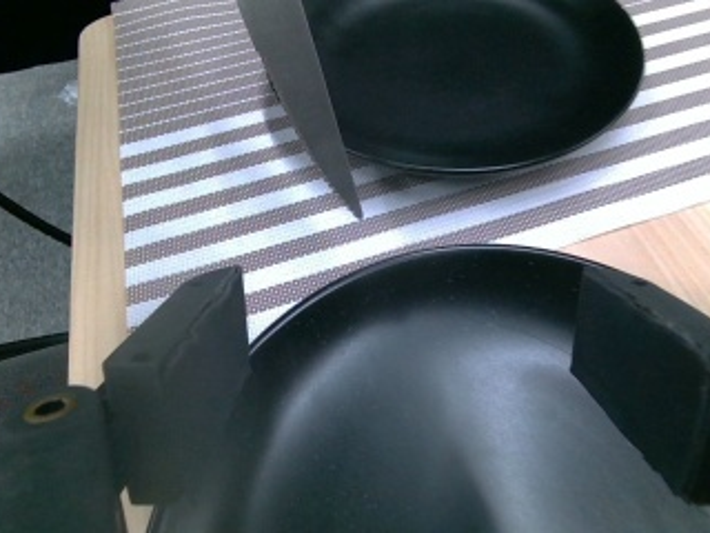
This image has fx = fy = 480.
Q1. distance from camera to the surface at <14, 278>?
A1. 1.072 meters.

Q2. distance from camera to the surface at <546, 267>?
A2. 0.179 meters.

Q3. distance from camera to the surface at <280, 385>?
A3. 0.172 meters.

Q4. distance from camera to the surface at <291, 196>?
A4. 0.255 meters.

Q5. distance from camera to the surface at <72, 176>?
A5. 1.223 meters.

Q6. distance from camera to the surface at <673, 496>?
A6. 0.152 meters.

